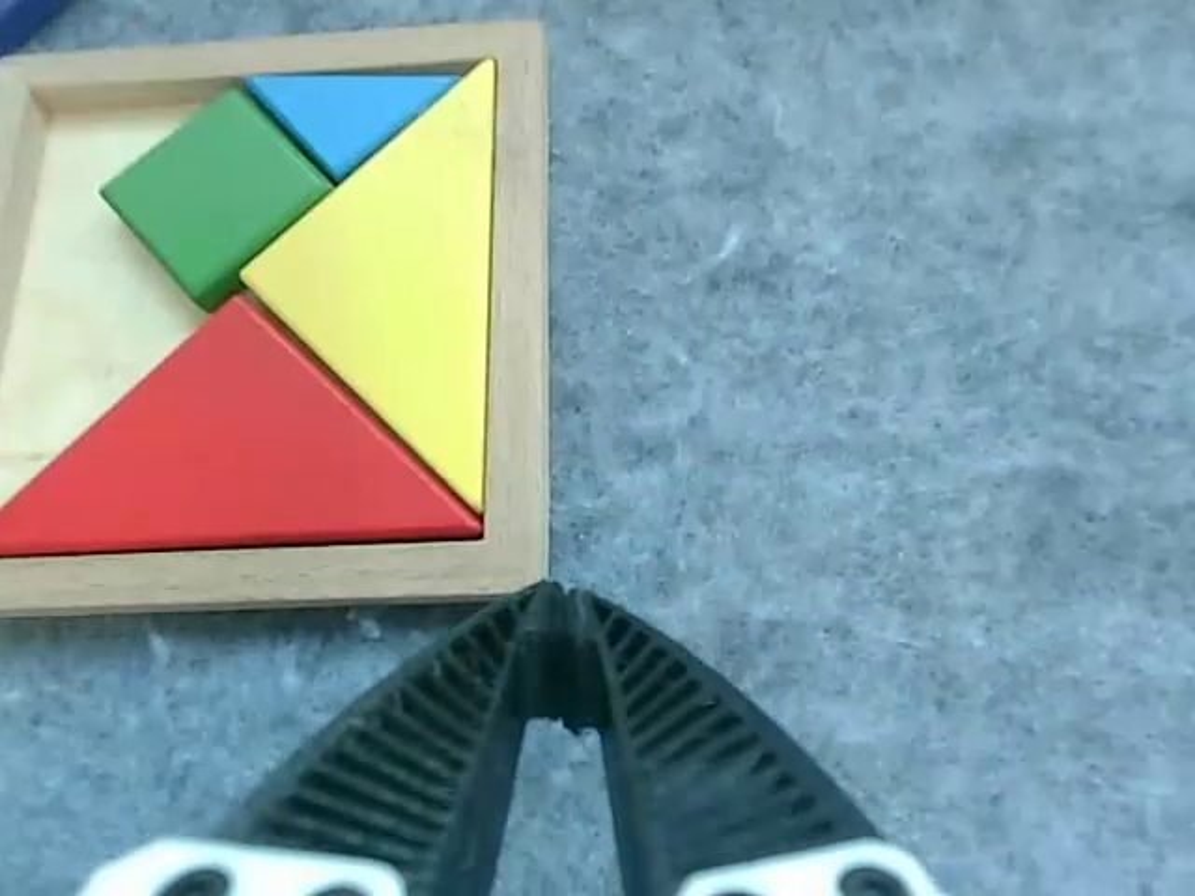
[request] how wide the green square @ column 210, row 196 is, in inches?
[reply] 1.3 inches
